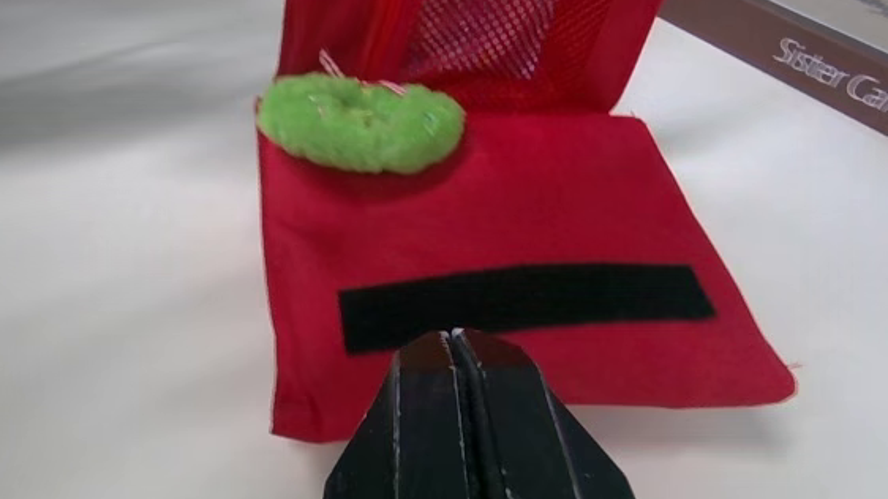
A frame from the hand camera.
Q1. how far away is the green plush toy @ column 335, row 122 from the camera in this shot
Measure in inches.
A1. The camera is 9.1 inches from the green plush toy @ column 335, row 122.

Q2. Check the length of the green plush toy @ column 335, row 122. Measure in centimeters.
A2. Maybe 7.9 centimeters.

